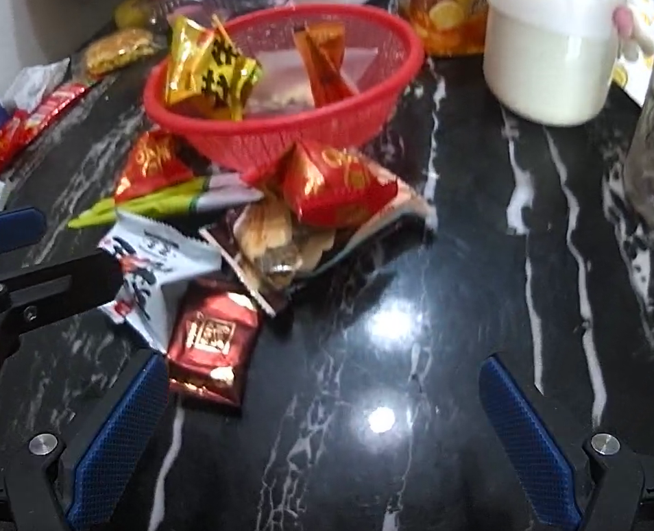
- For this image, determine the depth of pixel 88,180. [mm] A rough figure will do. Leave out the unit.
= 284
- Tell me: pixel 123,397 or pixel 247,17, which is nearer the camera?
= pixel 123,397
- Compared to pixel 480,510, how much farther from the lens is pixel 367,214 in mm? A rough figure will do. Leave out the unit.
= 47
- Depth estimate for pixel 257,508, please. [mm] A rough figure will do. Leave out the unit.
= 146
